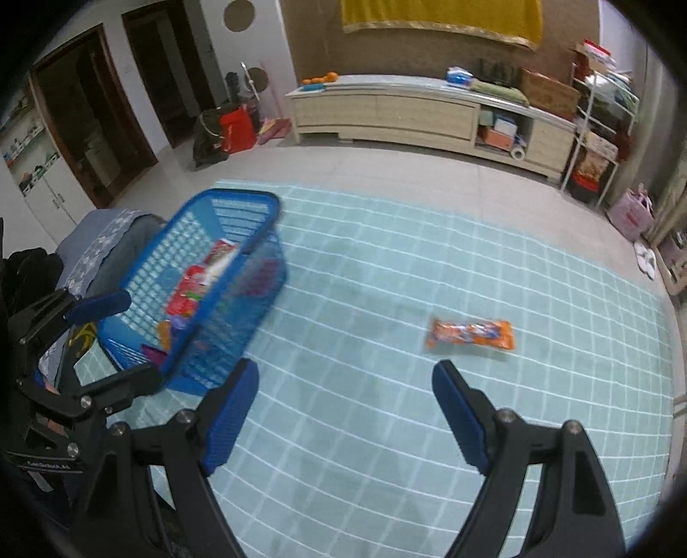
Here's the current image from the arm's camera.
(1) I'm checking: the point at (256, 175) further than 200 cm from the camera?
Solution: No.
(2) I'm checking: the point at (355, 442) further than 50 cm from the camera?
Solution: No.
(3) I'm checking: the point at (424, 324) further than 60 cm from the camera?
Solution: No.
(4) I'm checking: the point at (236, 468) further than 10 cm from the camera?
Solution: Yes.
